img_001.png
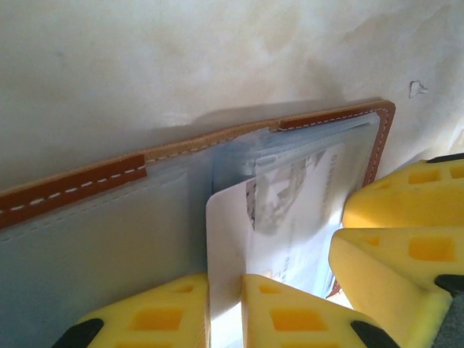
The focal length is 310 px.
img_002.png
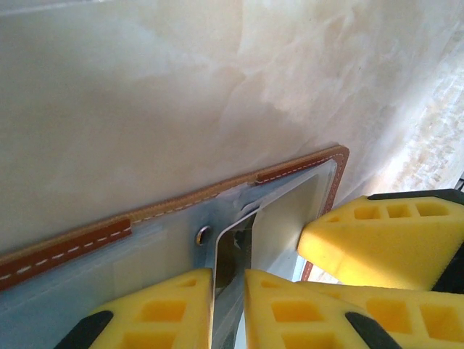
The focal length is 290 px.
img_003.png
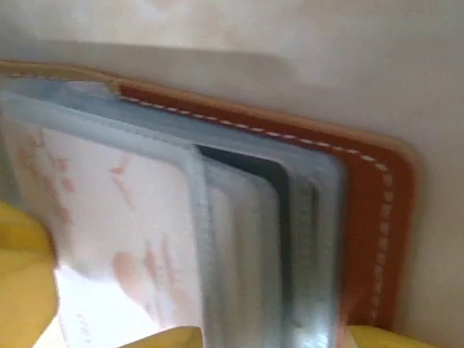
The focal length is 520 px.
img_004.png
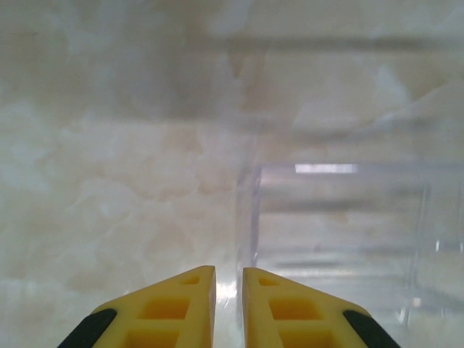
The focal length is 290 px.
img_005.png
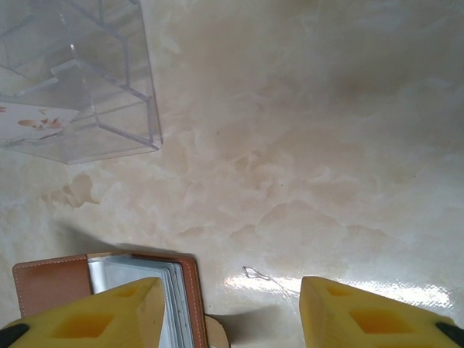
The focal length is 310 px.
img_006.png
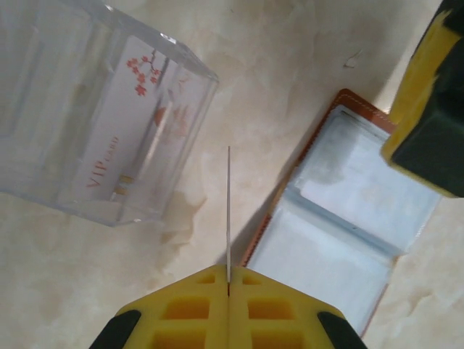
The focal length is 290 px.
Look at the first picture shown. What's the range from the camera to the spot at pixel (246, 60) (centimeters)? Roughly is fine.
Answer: ~8 cm
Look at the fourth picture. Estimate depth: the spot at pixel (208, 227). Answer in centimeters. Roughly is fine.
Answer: ~16 cm
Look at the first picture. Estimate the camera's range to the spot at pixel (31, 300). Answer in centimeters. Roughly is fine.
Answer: ~7 cm
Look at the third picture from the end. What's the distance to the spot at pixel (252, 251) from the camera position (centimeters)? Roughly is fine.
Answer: ~17 cm
